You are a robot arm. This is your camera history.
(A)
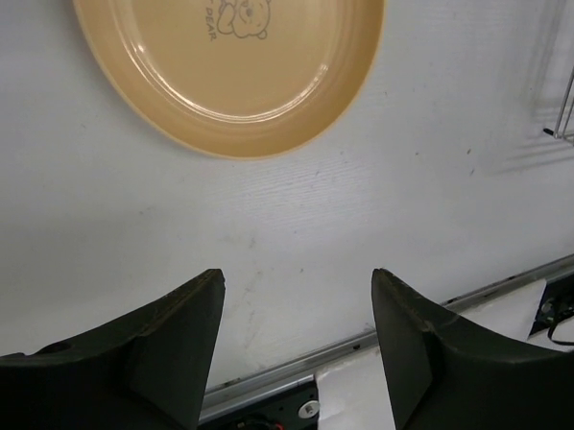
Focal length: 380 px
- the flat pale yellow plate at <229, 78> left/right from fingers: left by 5 cm
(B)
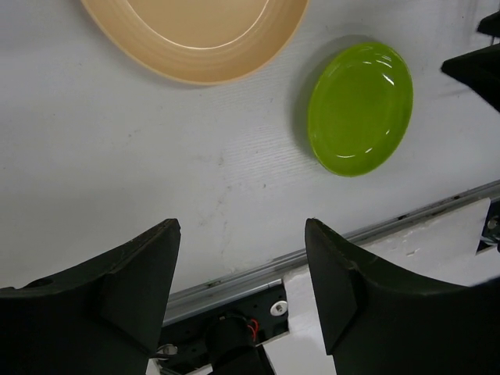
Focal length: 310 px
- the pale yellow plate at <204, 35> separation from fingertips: 20 cm
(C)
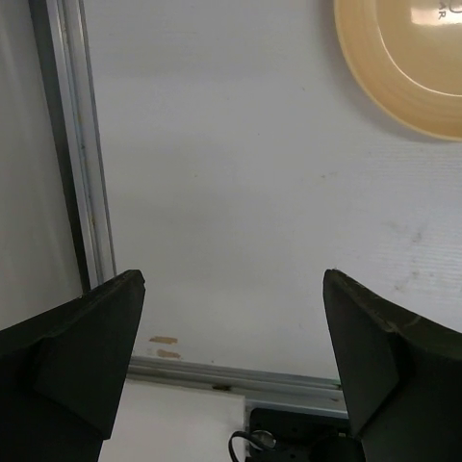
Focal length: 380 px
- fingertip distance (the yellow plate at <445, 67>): 23 cm
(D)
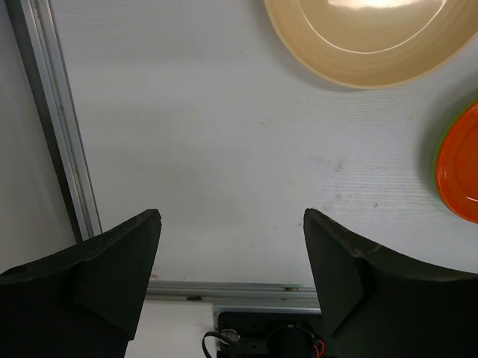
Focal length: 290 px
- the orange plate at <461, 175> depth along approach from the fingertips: 11 cm
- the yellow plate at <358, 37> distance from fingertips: 21 cm
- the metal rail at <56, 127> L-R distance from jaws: left by 21 cm
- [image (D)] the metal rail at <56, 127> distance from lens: 33 cm
